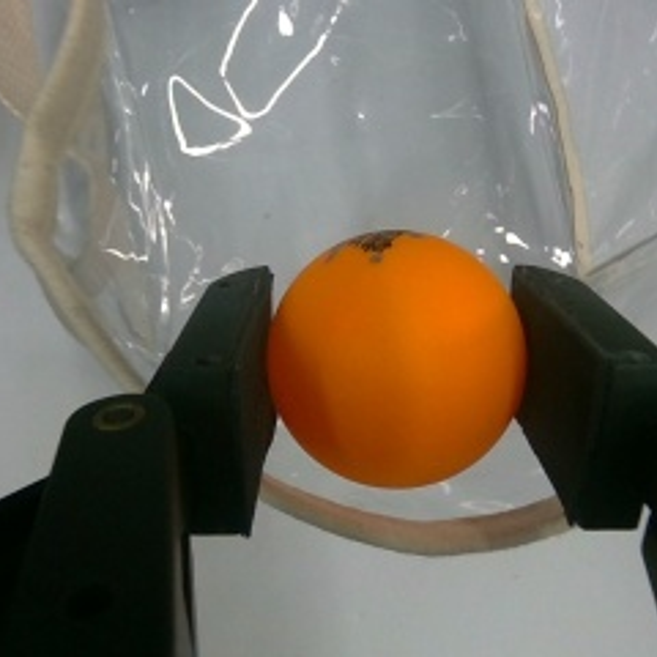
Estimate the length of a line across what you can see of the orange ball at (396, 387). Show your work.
True span ≈ 4.2 cm
Edges: (396, 231), (396, 488)
Span in pixels = 488 - 231 = 257 px
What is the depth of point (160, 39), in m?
0.315
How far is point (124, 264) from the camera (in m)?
0.298
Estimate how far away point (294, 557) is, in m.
0.296
